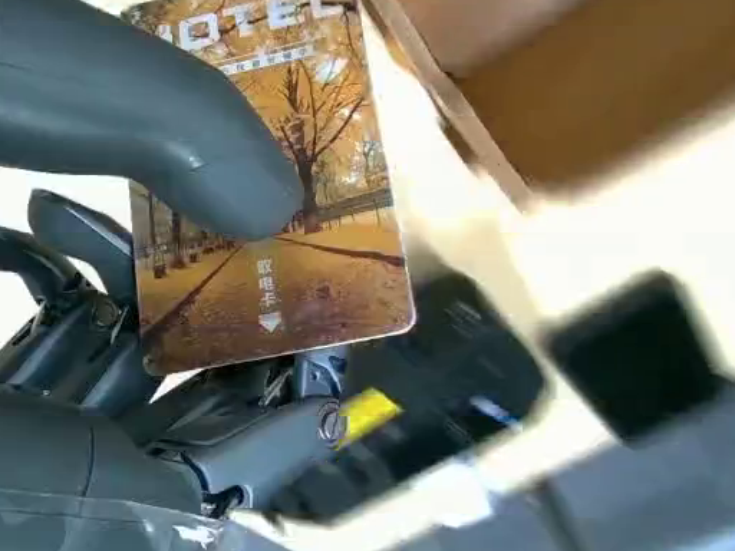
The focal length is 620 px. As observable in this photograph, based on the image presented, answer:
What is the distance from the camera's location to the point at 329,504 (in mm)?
367

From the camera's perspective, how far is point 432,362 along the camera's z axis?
283mm

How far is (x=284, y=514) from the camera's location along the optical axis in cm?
35.5

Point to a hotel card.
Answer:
(322,273)

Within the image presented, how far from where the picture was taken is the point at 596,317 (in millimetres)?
386

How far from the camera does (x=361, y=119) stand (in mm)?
128

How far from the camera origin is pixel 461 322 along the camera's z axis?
28.6cm

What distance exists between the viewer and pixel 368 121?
12.8 cm
